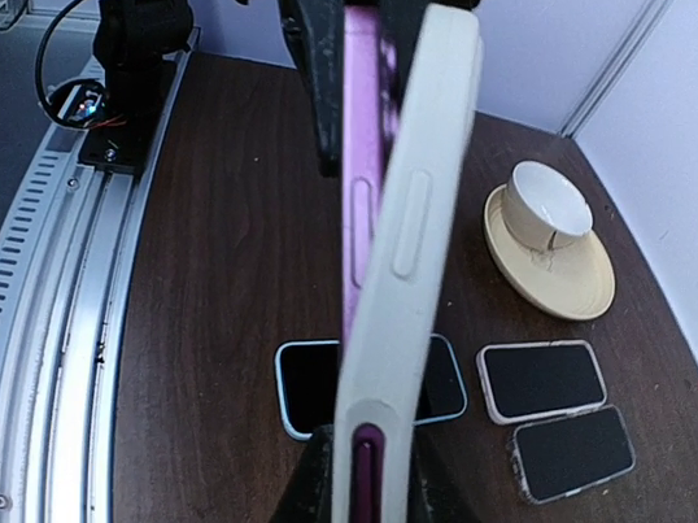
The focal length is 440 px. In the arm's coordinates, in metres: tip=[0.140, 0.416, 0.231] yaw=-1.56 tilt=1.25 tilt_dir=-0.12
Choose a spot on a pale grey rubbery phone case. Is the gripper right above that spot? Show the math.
Pale grey rubbery phone case: at (380, 379)
Where the gripper would land: (262, 522)
Gap right in the image ≈ -0.014 m (as if seen from straight overhead; perspective puts the point's pixel right of the landing spot)
Gap up in the image ≈ -0.003 m
Image right, in the arm's axes = (cos(yaw), sin(yaw)) = (cos(-1.56), sin(-1.56)) = (0.011, -1.000)
Image up, in the arm's axes = (-sin(yaw), cos(yaw)) = (1.000, 0.011)
Move = gap right · image right + gap up · image up = -0.014 · (0.011, -1.000) + (-0.003) · (1.000, 0.011) = (-0.003, 0.014) m
New position = tip + move = (0.140, 0.416) + (-0.003, 0.014) = (0.137, 0.430) m
Length of the move = √((-0.003)² + 0.014²) = 0.014 m
Lined up (within 0.02 m)? 0.014 < 0.02, so yes
